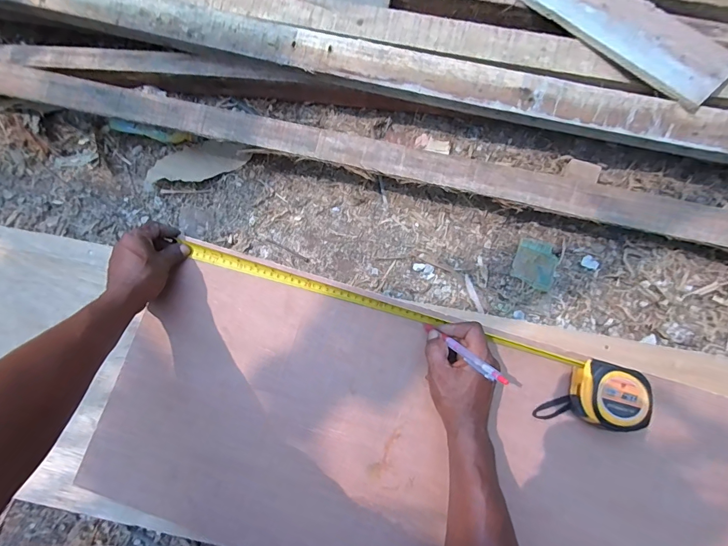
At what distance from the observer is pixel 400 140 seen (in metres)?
0.654

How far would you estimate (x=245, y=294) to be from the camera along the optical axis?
50.8 centimetres

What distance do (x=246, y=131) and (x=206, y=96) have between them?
166mm

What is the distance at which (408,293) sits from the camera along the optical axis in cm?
57.6

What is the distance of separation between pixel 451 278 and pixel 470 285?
0.030m

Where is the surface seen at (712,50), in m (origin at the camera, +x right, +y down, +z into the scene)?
(0.492, -0.315, 0.595)

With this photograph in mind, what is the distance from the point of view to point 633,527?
1.507ft

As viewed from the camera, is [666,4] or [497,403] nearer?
[497,403]

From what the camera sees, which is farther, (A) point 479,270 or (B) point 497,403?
(A) point 479,270

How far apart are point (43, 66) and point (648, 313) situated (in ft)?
3.378

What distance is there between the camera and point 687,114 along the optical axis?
1.891 feet

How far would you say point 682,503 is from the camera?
46.5 centimetres

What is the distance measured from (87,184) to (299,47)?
41.6cm

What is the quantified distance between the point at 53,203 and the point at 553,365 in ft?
2.624

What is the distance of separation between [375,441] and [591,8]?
0.710 metres

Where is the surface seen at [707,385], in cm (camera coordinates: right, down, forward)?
(42.8, 14.2, 50.7)

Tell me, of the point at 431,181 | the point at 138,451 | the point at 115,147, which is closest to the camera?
the point at 138,451

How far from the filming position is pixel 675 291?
0.602m

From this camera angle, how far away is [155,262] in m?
0.447

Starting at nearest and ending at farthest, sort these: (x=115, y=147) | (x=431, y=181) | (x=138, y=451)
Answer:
(x=138, y=451) → (x=431, y=181) → (x=115, y=147)

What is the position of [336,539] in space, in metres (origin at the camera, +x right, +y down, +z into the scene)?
(-0.035, 0.323, 0.447)

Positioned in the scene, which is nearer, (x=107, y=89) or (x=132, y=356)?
(x=132, y=356)

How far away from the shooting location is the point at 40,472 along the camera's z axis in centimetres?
44.9
